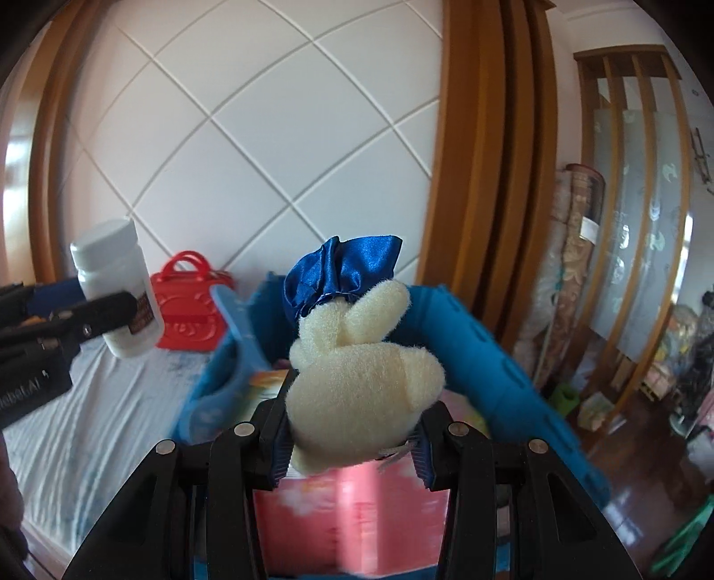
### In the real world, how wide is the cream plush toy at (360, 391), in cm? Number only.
4.9

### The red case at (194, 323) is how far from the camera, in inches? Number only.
27.8

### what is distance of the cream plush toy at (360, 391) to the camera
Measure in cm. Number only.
8.0

